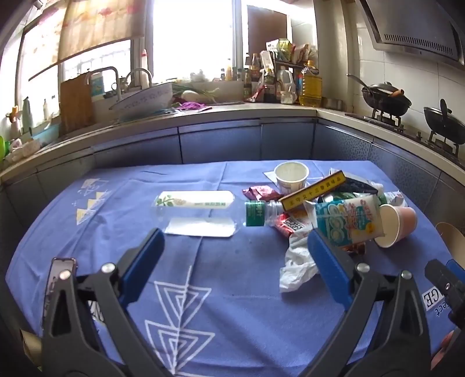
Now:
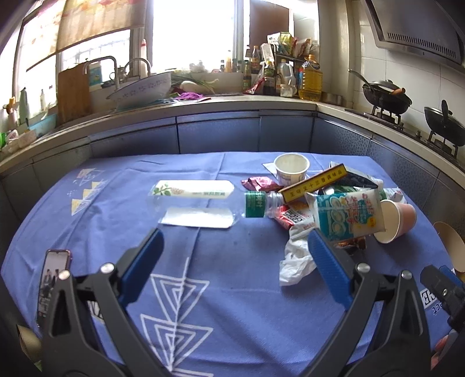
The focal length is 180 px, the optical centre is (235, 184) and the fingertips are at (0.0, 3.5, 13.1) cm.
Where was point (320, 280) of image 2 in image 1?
[319, 284]
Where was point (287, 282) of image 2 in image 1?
[287, 289]
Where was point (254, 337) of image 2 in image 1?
[254, 342]
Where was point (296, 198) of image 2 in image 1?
[295, 207]
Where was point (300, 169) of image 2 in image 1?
[300, 177]
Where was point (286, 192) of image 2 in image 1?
[286, 201]
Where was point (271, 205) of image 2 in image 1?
[271, 213]
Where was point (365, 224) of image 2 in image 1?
[364, 230]
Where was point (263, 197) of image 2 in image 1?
[262, 206]
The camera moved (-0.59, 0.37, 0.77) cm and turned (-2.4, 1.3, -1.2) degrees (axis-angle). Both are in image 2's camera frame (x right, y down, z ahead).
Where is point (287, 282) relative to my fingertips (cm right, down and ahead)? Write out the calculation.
Match in image 1: (287, 289)
Lens distortion: too large to triangulate
Depth by eye ≈ 18.4 cm
Right of the camera ≈ 6.2 cm
Down from the camera ≈ 11.7 cm
From the fingertips = (right, down, depth) - fingertips = (6.2, 11.7, 18.4) - (0.0, 3.5, 13.1) = (6.2, 8.2, 5.3) cm
Between the fingers? no
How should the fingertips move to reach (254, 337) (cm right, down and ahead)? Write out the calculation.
Match in image 1: (254, 342)
Lens distortion: too large to triangulate
Depth by eye ≈ 13.9 cm
Right of the camera ≈ 2.1 cm
Down from the camera ≈ 16.4 cm
From the fingertips = (right, down, depth) - fingertips = (2.1, 16.4, 13.9) - (0.0, 3.5, 13.1) = (2.1, 12.9, 0.8) cm
Between the fingers? no
